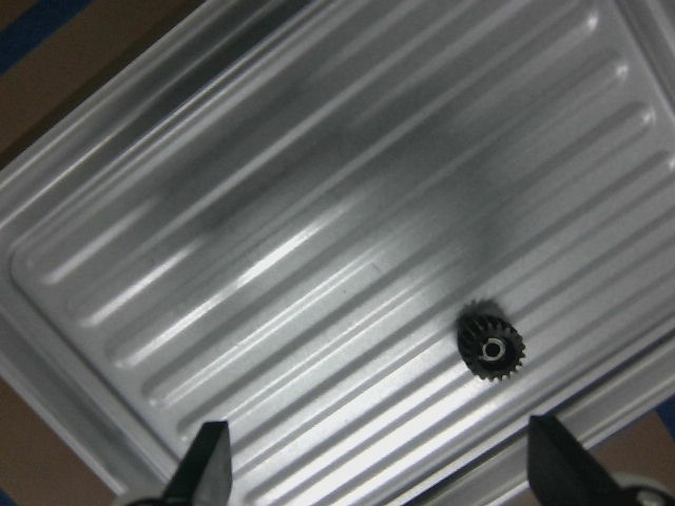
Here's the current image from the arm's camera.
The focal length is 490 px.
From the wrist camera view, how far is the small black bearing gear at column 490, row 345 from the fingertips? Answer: approx. 50 millimetres
